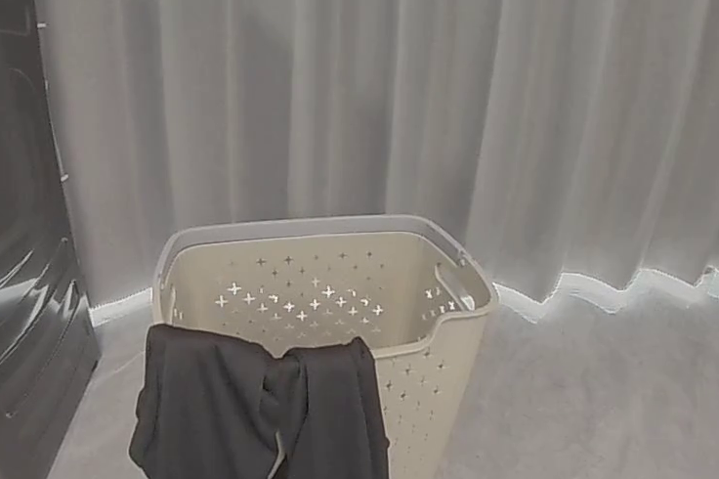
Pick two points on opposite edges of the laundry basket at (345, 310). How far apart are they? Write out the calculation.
Physical size ≈ 37.6 cm
Edges: (234, 224), (461, 400)
Apparent size = √((461 - 234)² + (400 - 224)²) = 287 px
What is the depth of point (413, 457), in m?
0.618
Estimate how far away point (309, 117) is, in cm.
91.7
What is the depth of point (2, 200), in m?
0.611
